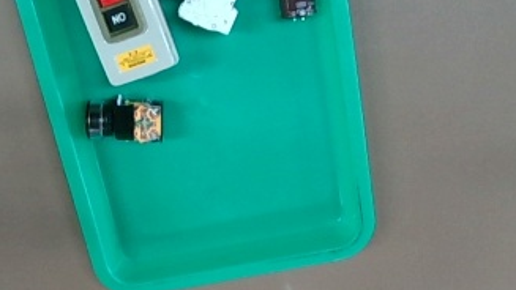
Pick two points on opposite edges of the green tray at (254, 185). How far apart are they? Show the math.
True size ≈ 25.9 cm
Edge pixels: (50, 119), (353, 58)
Size in pixels = √((353 − 50)² + (119 − 58)²) = 309 px
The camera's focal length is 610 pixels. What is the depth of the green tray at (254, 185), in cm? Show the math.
Distance = focal length × true size / size in pixels = 610 × 25.9 / 309 = 51.1 cm
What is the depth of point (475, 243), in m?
0.587
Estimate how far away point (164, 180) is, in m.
0.566
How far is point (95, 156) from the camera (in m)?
0.550
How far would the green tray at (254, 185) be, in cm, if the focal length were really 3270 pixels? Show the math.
Distance = focal length × true size / size in pixels = 3270 × 25.9 / 309 = 274.1 cm
